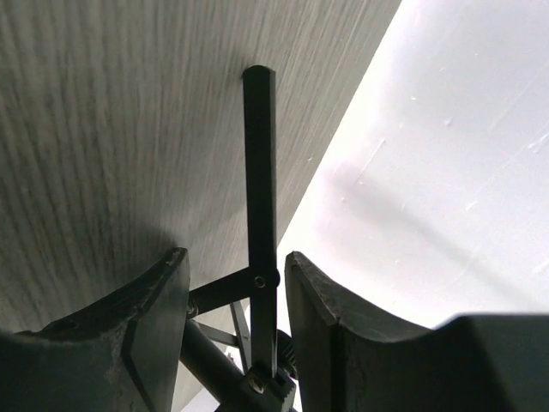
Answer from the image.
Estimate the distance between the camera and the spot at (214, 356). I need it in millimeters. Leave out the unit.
144
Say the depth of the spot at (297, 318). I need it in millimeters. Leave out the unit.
111
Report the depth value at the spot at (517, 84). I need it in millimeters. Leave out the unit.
174
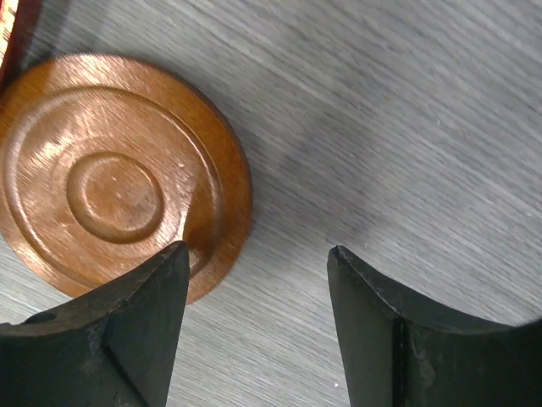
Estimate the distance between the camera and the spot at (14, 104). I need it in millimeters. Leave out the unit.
131
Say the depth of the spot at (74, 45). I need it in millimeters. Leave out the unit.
131
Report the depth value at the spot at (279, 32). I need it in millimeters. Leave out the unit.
127
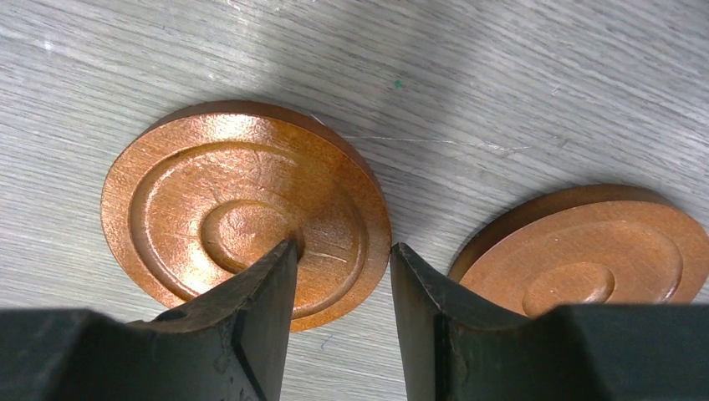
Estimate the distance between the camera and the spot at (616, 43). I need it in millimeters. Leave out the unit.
109
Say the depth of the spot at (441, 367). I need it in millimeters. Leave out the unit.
66
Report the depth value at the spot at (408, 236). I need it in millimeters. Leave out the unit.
152
